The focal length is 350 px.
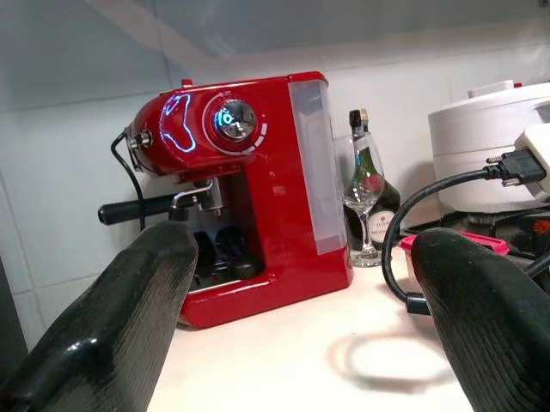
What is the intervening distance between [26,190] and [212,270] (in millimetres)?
327

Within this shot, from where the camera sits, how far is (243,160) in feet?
1.350

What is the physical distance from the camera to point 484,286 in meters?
0.068

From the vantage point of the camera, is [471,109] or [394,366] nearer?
[394,366]

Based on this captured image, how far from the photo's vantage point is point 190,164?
15.46 inches

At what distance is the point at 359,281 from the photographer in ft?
1.538

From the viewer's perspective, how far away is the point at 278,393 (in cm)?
26.3

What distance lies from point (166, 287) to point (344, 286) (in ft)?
1.305

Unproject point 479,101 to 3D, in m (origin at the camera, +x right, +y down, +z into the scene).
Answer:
(0.288, -0.151, 0.486)

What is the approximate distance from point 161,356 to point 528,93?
56.7 cm

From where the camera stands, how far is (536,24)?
2.701 feet

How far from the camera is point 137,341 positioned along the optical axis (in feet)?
0.212

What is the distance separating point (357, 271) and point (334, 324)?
0.521 feet

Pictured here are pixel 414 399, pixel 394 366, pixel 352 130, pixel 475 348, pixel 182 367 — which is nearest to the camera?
pixel 475 348

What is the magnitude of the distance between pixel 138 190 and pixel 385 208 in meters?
0.377

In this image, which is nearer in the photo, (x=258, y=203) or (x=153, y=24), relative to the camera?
(x=258, y=203)

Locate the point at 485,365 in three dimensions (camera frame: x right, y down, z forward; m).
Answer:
(0.041, 0.030, 0.067)

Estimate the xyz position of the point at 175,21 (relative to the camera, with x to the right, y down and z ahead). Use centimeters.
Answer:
(-16.5, -31.0, 57.5)

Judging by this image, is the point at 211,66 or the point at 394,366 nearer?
the point at 394,366

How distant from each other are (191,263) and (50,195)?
22.41 inches

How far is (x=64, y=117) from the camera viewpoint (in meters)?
0.545

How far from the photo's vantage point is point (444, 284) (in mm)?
81

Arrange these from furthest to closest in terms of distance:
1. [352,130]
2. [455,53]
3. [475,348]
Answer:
1. [455,53]
2. [352,130]
3. [475,348]
